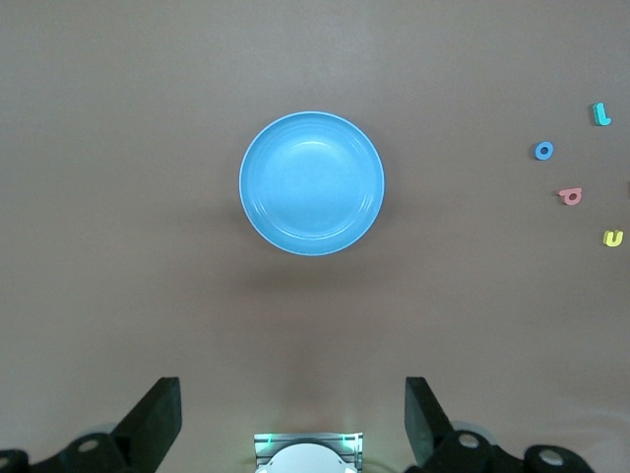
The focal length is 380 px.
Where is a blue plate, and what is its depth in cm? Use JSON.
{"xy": [312, 183], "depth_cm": 53.4}
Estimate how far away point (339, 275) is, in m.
0.58
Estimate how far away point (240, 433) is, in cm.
66.8
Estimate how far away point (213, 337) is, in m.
0.61
